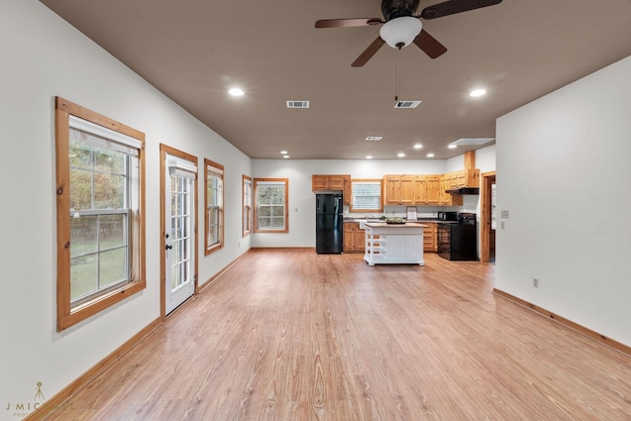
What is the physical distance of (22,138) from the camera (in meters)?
1.66

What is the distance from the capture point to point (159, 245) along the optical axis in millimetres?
3202

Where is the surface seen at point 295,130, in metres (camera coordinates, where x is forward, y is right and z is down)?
(4.97, -0.35, -1.43)

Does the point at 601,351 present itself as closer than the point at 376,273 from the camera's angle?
Yes

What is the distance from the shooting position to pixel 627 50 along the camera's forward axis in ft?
7.88

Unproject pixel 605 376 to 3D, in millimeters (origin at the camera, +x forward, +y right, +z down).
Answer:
(2182, 2274, 1303)

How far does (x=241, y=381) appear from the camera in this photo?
2.13 m

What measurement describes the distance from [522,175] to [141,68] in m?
4.69

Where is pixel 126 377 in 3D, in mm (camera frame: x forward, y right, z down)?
(2178, -1470, 1303)

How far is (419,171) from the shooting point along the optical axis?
8.32 meters

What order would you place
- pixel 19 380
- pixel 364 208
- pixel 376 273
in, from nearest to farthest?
1. pixel 19 380
2. pixel 376 273
3. pixel 364 208

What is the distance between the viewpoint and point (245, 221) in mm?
7462

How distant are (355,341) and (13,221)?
2.71m

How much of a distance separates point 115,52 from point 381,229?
5.38 meters

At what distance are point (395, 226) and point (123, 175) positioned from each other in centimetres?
503

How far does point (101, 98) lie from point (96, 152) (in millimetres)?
440

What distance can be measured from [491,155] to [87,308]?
730 centimetres

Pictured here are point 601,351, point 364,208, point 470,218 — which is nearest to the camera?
point 601,351

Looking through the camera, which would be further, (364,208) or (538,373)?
(364,208)

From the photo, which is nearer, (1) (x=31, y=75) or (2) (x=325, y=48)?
(1) (x=31, y=75)

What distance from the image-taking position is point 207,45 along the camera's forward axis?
229 centimetres

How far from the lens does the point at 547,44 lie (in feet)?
7.48

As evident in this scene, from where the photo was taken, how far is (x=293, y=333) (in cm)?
291
